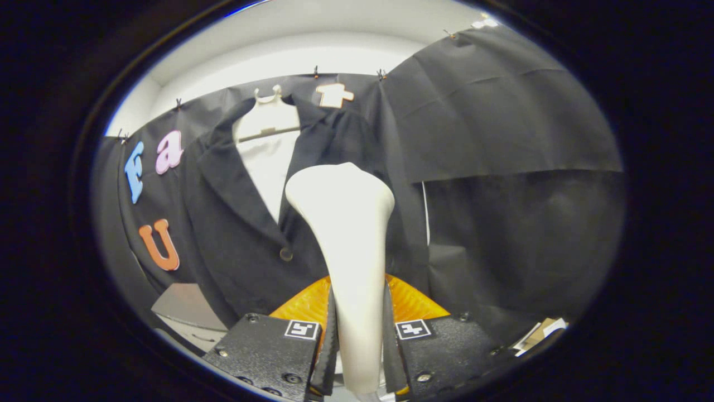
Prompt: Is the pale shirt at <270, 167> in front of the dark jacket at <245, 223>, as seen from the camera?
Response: no

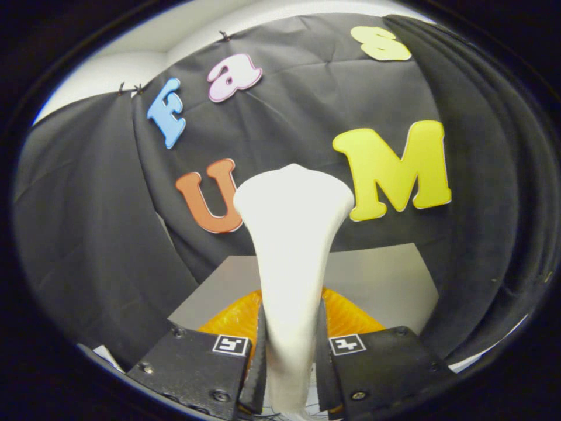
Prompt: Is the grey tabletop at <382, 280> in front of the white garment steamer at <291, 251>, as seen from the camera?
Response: no

